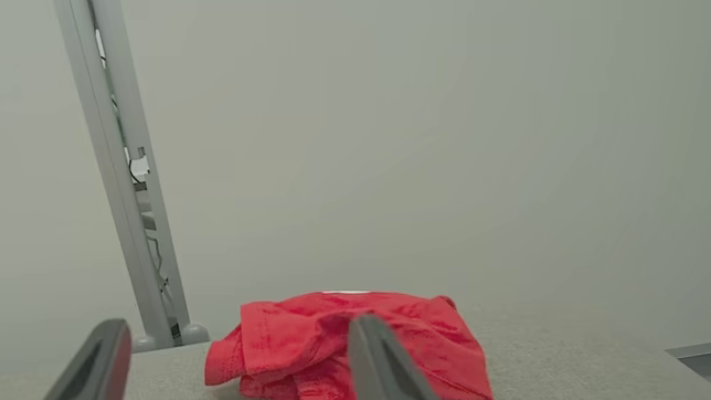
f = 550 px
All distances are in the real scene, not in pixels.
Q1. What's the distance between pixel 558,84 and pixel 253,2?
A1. It's about 15.8 inches.

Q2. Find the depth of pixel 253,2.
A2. 26.7 inches from the camera.

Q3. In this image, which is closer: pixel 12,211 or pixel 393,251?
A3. The closer one is pixel 12,211.

